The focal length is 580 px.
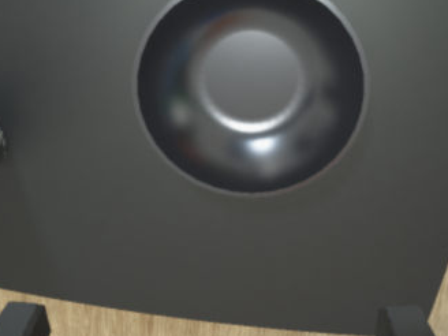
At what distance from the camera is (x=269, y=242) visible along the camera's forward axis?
1.324 feet

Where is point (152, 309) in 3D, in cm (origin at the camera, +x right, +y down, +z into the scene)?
(-5.6, 10.9, 43.9)

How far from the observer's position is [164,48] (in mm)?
328

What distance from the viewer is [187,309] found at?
0.436m

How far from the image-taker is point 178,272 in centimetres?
42.1

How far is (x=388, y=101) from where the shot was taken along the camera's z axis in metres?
0.352

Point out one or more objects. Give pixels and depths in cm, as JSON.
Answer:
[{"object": "bowl", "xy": [250, 85], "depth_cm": 34.9}]

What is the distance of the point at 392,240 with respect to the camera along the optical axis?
397 millimetres

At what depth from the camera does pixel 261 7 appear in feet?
1.059

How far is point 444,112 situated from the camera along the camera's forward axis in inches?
13.85
